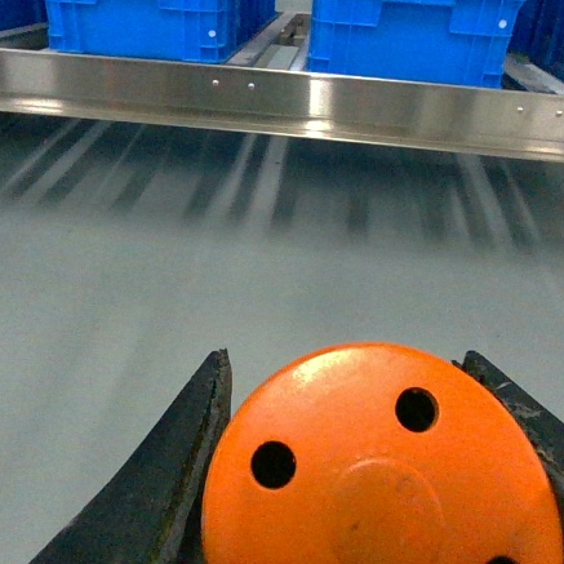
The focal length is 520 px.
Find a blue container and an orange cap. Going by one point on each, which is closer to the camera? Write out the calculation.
Blue container: pixel (389, 20), depth ≈ 81.0 cm
Orange cap: pixel (371, 462), depth ≈ 6.7 cm
Compare the depths: 6.7 < 81.0
Closer to the camera: orange cap
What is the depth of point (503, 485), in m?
0.066
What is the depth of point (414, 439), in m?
0.066
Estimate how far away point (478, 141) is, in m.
0.792
